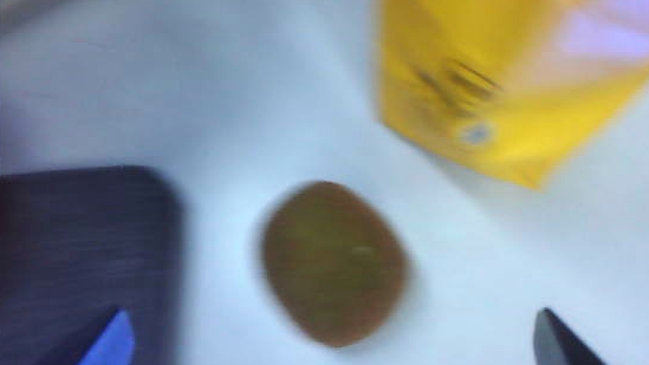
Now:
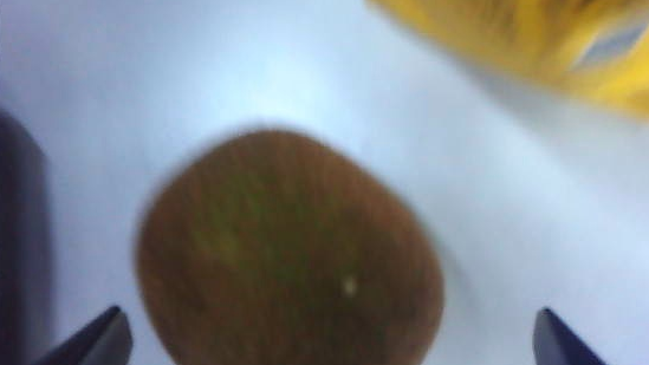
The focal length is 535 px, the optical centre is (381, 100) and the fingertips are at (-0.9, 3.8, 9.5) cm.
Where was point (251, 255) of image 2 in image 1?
[316, 234]
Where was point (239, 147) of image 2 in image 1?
[311, 188]
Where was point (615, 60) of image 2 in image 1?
[484, 143]
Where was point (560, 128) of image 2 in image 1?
[485, 193]
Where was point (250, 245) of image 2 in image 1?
[316, 229]
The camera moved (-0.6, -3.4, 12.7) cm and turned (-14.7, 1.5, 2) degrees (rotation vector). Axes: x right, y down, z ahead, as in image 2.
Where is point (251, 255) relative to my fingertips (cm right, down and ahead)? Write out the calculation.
Same point in image 1: (316, 234)
Lens distortion: small
With the camera's turn undone = (316, 234) rotated by (14.7, -1.5, -2) degrees = (306, 97)
Shift in y = 97 − 255 = -158 px
Pixels from centre = 97 − 100 = -3 px
Depth = (focal length × move down − pixels from centre × move ahead) / shift = (535 × (-3.4) − (-3) × 12.7) / (-158) = (-1819 − (-38.1)) / (-158) = -1780.9 / (-158) = 11.3 cm
Right of the camera = (x − centre x) × depth / focal length = (251 − 381) × 11.3 / 535 = -2.7 cm
Down from the camera = (y − centre y) × depth / focal length = (255 − 100) × 11.3 / 535 = 3.3 cm
From the fingertips = (right, down, depth) − fingertips = (-2.7, 3.3, 11.3) − (-0.9, 3.8, 9.5) = (-1.8, -0.5, 1.8) cm
Between the fingers? no
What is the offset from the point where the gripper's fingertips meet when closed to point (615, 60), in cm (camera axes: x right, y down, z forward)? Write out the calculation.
Same point in image 1: (484, 143)
Lens distortion: small
With the camera's turn undone = (484, 143) rotated by (14.7, -1.5, -2) degrees = (470, 1)
Shift in x = 470 − 615 = -145 px
Pixels from centre = 470 − 381 = 89 px
Depth = (focal length × move right − pixels from centre × move ahead) / shift = (535 × (-0.6) − 89 × 12.7) / (-145) = (-321 − 1130.3) / (-145) = -1451.3 / (-145) = 10.0 cm
Right of the camera = (x − centre x) × depth / focal length = (615 − 381) × 10.0 / 535 = 4.4 cm
Down from the camera = (y − centre y) × depth / focal length = (60 − 100) × 10.0 / 535 = -0.7 cm
From the fingertips = (right, down, depth) − fingertips = (4.4, -0.7, 10.0) − (-0.9, 3.8, 9.5) = (5.3, -4.5, 0.5) cm
Between the fingers? no
